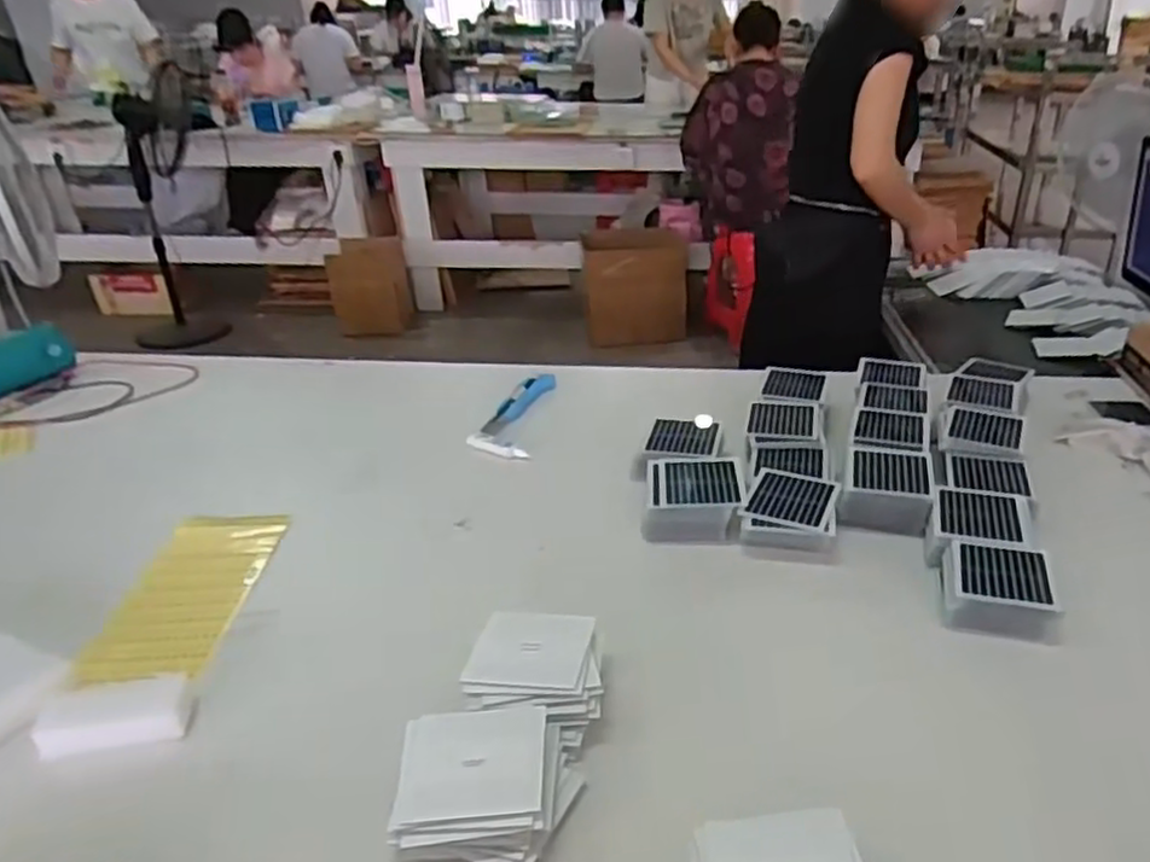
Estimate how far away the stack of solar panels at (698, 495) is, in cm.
88.6
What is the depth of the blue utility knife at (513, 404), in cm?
113.5
